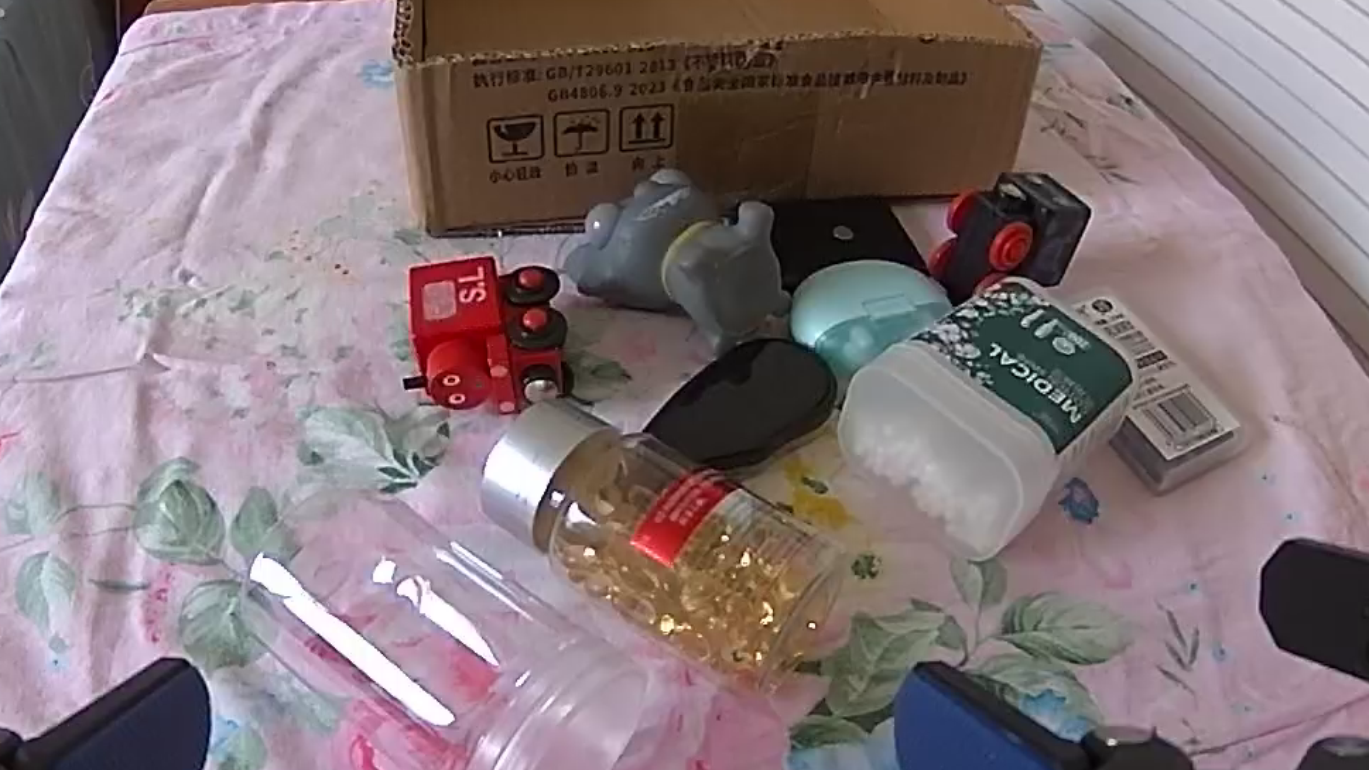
Input: To slide the black-and-red toy car away from the centre of the photo, which side of it should I push, right or left?
Output: left
Input: Does hugging the left side of the frame give less or more clearance from the black-and-red toy car than hugging the right side?
Output: more
Input: If this photo were printed on thin paper and viewed from the front, which side would the cotton-swab container @ 985,420 be on, left or right?
Output: right
